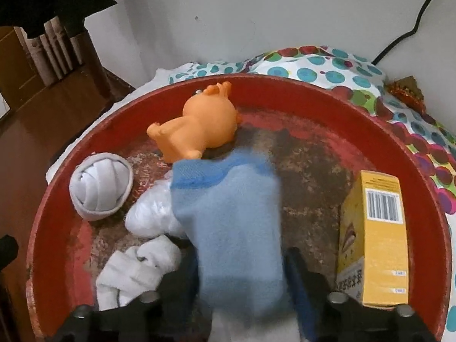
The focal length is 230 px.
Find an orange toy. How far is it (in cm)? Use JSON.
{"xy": [201, 128], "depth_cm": 17.6}
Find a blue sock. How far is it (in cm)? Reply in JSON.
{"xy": [235, 216], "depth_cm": 11.0}
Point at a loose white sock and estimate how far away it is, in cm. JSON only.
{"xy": [136, 270], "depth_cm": 11.8}
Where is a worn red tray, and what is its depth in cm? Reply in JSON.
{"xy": [422, 193], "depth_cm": 14.7}
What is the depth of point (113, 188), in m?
0.16
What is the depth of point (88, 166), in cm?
14.9
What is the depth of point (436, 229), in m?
0.13
